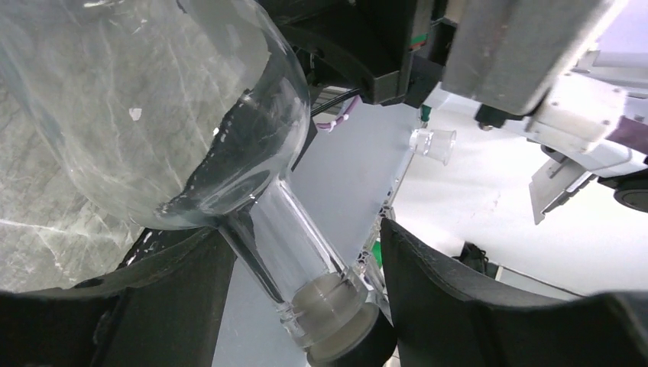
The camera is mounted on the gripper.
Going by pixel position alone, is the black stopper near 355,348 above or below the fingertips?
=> below
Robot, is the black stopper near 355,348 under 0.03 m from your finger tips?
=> no
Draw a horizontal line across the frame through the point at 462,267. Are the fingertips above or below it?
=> above
